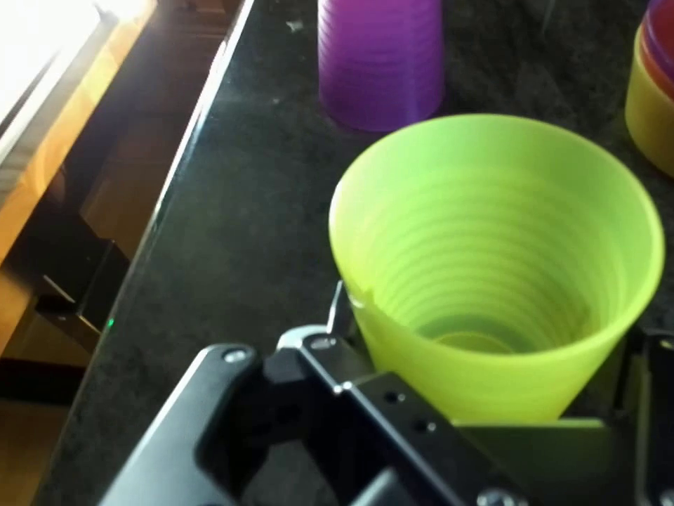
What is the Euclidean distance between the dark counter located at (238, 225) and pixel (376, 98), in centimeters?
10.2 centimeters
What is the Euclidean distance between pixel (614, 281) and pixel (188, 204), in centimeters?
21.5 centimeters
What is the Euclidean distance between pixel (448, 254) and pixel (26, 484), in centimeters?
118.7 centimeters
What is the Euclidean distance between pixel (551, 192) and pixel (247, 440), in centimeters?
10.7 centimeters
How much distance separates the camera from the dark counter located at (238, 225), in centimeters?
27.1 centimeters
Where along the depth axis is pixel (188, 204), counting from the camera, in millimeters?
280 millimeters
